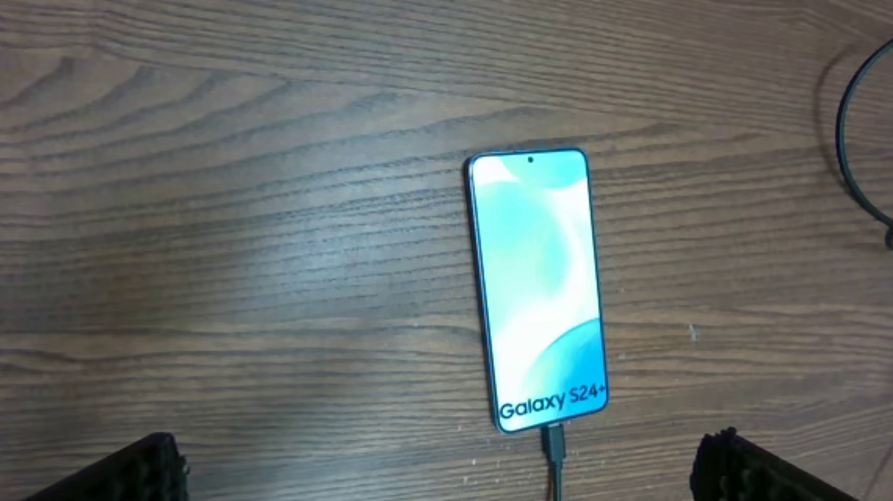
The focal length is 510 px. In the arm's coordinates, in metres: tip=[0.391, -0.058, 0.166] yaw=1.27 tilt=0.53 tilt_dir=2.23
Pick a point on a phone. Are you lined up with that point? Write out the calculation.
Phone: pixel (530, 193)
Going straight down, the gripper lands at: (317, 339)
Offset right in the picture ≈ 0.114 m
Offset up in the picture ≈ 0.079 m
Picture right, in the arm's axes = (cos(yaw), sin(yaw)) = (cos(1.27), sin(1.27)) = (0.296, 0.955)
Picture up, in the arm's axes = (-sin(yaw), cos(yaw)) = (-0.955, 0.296)
Move = offset right × picture right + offset up × picture up = 0.114 × (0.296, 0.955) + 0.079 × (-0.955, 0.296) = (-0.042, 0.132) m
Target = tip + move = (0.391, -0.058) + (-0.042, 0.132) = (0.349, 0.074) m
Length of the move = √((-0.042)² + 0.132²) = 0.139 m
Lined up (within 0.02 m)? 0.139 ≥ 0.02, so no
